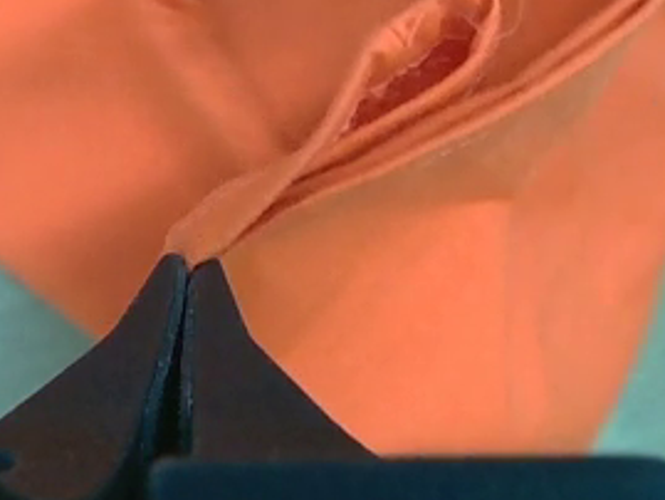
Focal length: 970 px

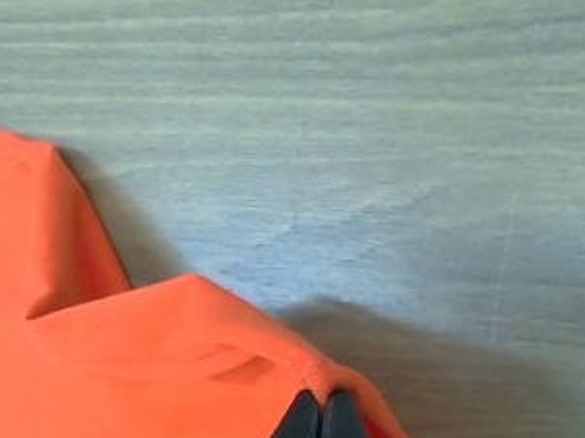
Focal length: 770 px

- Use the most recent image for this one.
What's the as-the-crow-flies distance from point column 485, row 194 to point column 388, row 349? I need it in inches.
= 2.3
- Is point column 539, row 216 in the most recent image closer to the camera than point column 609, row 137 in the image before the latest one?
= yes
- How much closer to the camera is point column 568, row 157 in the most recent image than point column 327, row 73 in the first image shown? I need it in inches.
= 1.7
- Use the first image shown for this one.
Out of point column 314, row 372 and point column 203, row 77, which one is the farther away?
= point column 203, row 77
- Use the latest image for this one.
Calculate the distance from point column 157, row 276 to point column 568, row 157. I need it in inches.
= 5.7
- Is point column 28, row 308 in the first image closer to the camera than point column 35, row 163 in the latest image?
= yes
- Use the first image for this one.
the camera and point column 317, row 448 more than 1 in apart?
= yes
